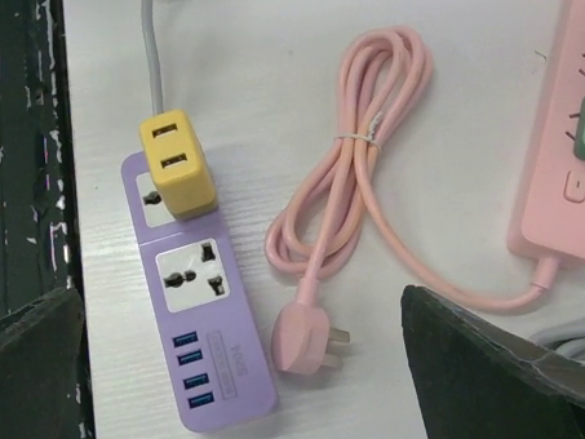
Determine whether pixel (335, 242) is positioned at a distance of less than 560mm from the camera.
yes
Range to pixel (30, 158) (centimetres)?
Approximately 34.8cm.
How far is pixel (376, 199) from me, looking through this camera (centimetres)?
33.8cm.
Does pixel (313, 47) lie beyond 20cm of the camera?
yes
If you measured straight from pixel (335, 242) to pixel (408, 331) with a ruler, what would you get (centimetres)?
It's about 17.0cm.
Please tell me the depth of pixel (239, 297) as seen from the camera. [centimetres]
About 28.8cm from the camera.
